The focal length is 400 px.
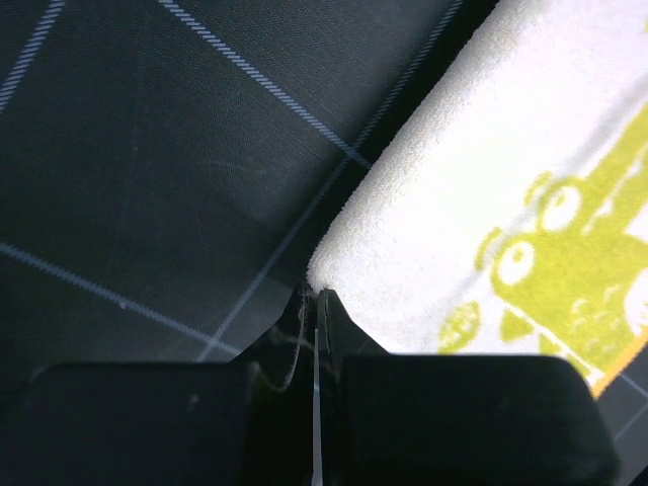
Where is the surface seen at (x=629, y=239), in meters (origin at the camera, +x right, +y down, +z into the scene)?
(0.177, -0.003, 0.228)

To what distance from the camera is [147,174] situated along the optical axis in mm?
150

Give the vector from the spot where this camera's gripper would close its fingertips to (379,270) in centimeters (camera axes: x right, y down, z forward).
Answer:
(2.8, -0.7, 3.2)

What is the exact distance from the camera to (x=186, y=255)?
165 mm

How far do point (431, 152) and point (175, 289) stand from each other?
0.123m

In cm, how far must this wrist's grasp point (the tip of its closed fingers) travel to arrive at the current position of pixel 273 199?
4.5

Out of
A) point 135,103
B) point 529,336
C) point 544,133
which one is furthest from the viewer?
point 529,336

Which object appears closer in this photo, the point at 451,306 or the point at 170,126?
the point at 170,126

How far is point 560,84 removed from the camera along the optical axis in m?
0.178

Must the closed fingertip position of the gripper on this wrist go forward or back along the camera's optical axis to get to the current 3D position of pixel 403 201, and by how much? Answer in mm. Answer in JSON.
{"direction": "forward", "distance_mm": 22}

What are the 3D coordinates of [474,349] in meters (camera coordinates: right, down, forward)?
(0.084, 0.059, 0.223)

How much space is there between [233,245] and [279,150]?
4.5cm

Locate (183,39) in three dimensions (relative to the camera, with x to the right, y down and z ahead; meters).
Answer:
(-0.049, -0.072, 0.137)

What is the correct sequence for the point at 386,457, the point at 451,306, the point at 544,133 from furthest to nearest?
the point at 451,306, the point at 544,133, the point at 386,457

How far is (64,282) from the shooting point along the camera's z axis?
0.155 meters

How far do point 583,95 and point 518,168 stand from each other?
4.5 cm

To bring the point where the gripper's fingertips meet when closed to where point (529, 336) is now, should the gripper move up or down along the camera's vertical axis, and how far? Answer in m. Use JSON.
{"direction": "down", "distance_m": 0.036}

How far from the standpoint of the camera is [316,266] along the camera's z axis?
169 mm

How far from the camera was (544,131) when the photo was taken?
0.605 feet

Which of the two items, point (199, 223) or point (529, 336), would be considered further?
point (529, 336)

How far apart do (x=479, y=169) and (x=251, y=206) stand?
10.4cm

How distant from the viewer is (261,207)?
167 mm

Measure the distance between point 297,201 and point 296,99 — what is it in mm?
41

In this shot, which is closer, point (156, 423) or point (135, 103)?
point (156, 423)

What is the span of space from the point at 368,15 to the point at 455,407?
15.7 cm

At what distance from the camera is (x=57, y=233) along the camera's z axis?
0.148 meters

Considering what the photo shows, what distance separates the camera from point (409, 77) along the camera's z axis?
0.541ft
